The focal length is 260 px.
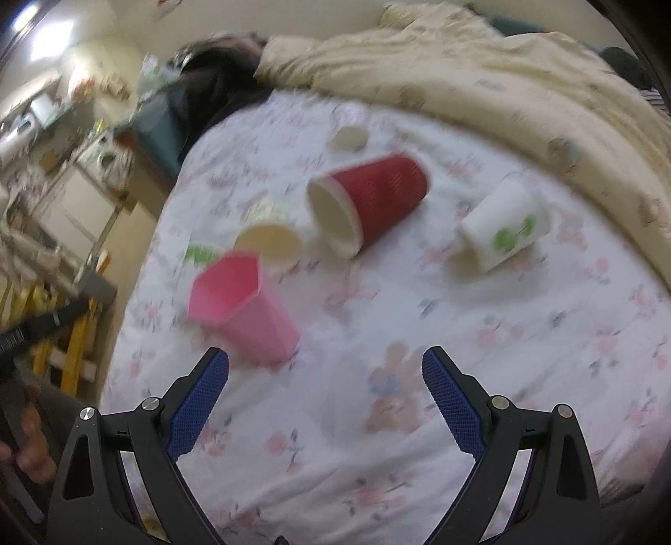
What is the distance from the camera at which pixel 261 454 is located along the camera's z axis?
179 mm

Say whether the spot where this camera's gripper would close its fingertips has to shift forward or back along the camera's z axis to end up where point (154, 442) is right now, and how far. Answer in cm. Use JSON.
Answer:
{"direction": "back", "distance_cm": 7.7}

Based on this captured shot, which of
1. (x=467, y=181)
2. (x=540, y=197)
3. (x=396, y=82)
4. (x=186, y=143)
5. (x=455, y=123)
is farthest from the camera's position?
(x=186, y=143)

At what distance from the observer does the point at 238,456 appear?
7.10 inches

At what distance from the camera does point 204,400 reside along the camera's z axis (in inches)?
3.50

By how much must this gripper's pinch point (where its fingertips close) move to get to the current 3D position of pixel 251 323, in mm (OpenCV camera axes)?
(-52, -6, 44)

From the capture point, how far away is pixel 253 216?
0.837 feet

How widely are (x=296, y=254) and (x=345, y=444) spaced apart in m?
0.19

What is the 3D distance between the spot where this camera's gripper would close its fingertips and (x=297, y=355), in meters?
0.11

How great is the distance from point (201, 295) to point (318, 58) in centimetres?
76.6

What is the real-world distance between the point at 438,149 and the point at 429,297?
23.6 cm

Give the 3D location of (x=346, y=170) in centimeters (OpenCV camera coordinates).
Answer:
(2.1, -10.6, 23.8)

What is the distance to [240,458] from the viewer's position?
179mm

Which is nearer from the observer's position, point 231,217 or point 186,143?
point 231,217

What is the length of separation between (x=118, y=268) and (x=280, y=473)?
1.88 meters

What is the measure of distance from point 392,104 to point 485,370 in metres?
0.49

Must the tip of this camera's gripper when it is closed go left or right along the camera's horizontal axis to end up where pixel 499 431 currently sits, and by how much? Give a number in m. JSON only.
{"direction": "right", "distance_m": 0.051}

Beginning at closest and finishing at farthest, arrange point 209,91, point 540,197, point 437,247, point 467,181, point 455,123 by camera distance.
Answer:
1. point 540,197
2. point 437,247
3. point 467,181
4. point 455,123
5. point 209,91

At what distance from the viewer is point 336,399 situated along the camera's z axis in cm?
19.6

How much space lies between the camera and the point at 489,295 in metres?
0.20

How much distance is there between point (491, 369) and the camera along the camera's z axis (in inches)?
6.59

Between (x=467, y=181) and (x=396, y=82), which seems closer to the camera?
(x=467, y=181)

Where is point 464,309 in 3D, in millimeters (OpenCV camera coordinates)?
(124, 27, 205)

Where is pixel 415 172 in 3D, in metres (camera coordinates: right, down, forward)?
(0.097, -0.115, 0.250)

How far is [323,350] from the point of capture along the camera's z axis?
22.5 cm

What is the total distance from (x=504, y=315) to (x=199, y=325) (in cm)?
31.8
